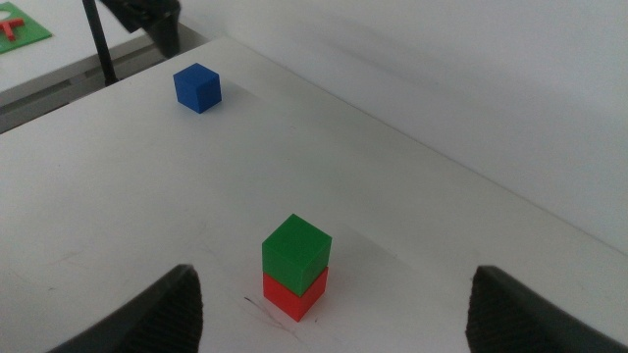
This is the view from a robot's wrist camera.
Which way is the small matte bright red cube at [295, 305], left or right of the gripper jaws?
left

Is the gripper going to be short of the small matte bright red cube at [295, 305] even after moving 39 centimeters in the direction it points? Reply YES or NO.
NO

